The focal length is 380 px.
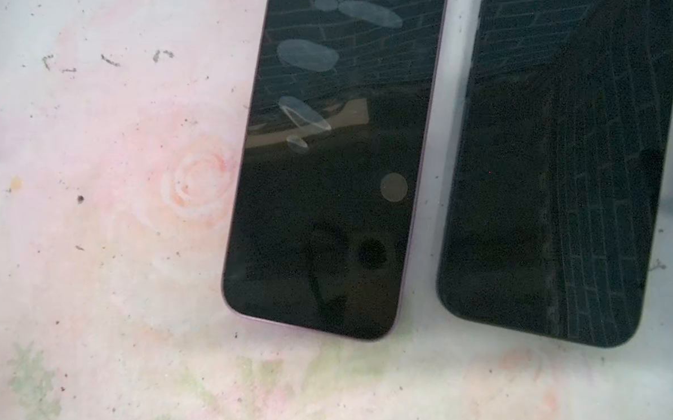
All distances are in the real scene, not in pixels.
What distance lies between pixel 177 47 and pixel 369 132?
0.095 meters

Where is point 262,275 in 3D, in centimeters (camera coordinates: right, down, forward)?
(-2.9, 2.5, 14.9)

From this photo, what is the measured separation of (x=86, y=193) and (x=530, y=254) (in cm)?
18.6

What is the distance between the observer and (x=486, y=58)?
6.03 inches

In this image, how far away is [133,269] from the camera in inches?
6.31

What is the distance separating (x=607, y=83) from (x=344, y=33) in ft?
0.328

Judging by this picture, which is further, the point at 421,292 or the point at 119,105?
the point at 119,105

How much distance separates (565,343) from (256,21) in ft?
0.576

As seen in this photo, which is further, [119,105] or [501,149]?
[119,105]

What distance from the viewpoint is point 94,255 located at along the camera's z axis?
16.3 cm

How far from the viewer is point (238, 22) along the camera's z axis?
0.171 metres

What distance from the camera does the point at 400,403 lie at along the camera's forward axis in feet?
0.478

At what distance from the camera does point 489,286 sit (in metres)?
0.144

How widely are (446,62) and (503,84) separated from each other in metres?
0.024

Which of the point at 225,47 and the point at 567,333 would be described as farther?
the point at 225,47

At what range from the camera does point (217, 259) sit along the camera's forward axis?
0.158m

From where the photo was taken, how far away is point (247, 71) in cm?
16.8

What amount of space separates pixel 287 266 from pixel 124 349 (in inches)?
3.14

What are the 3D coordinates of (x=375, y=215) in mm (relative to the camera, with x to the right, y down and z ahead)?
(15, 3, 147)

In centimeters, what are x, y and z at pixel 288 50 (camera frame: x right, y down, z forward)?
(-1.9, -5.9, 15.7)

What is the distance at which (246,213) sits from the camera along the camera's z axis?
0.152m
